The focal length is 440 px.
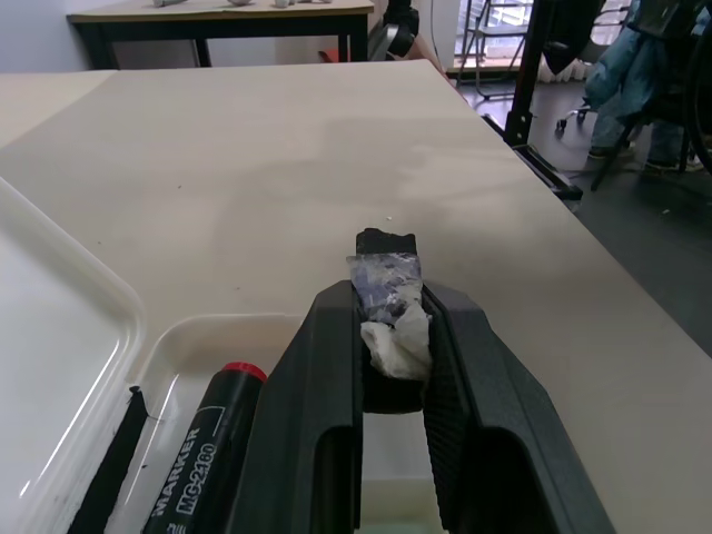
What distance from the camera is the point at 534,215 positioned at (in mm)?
268

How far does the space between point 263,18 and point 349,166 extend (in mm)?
870

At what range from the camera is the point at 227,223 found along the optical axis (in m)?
0.254

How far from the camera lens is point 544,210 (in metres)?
0.272

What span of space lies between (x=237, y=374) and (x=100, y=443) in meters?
0.042

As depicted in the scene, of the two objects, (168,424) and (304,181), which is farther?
(304,181)

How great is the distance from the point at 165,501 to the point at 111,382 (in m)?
0.042

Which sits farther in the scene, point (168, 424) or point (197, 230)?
point (197, 230)

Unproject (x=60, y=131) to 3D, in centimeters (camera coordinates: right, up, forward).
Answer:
(-26.9, 12.5, 39.4)

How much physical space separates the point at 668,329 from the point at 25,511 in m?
0.231

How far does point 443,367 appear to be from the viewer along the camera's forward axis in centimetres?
6.9

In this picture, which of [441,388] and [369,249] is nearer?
[441,388]

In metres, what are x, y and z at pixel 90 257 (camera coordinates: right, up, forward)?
(-0.087, 0.004, 0.143)

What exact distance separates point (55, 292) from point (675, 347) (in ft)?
0.753

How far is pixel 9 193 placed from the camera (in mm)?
123

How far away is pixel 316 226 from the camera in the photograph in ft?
0.828

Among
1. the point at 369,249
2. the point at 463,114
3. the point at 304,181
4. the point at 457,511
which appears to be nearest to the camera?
the point at 457,511

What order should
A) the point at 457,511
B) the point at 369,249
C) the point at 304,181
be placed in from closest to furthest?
1. the point at 457,511
2. the point at 369,249
3. the point at 304,181

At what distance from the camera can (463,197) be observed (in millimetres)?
286

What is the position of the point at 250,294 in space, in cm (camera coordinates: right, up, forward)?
(-4.8, -1.2, 20.0)

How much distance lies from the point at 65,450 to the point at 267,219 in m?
0.165

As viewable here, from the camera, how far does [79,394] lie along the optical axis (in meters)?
0.126

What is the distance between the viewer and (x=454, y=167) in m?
0.328
